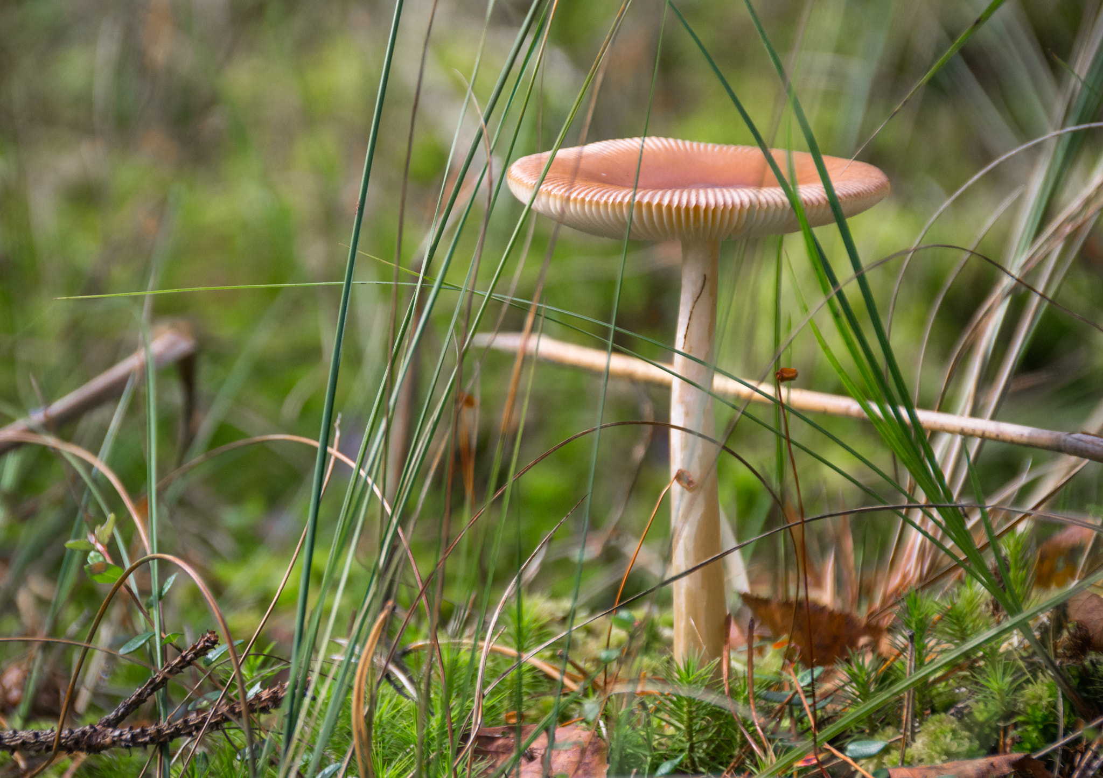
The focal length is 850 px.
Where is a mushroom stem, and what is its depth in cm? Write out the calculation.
Pixel: (697, 462)
Endpoints: (694, 244), (697, 657)
Apparent size = √((697 - 694)² + (657 - 244)²) = 413 px
Real size ≈ 9.1 cm
Distance = focal length · real size / apparent size = 850 · 9.1 / 413 = 18.7 cm
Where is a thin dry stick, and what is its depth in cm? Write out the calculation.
Pixel: (504, 653)
Endpoints: (411, 643), (577, 685)
Apparent size = √((577 - 411)² + (685 - 643)²) = 171 px
Real size ≈ 3.9 cm
Distance = focal length · real size / apparent size = 850 · 3.9 / 171 = 19.4 cm
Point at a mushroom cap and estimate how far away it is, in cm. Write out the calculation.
Pixel: (687, 187)
Endpoints: (509, 181), (886, 194)
Apparent size = √((886 - 509)² + (194 - 181)²) = 377 px
Real size ≈ 7.5 cm
Distance = focal length · real size / apparent size = 850 · 7.5 / 377 = 16.9 cm
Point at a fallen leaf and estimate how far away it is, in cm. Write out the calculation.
Pixel: (823, 628)
Endpoints: (744, 602), (878, 646)
Apparent size = √((878 - 744)² + (646 - 602)²) = 141 px
Real size ≈ 2.9 cm
Distance = focal length · real size / apparent size = 850 · 2.9 / 141 = 17.5 cm
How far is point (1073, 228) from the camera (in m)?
0.190
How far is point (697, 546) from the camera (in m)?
0.189
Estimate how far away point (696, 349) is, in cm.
18.5
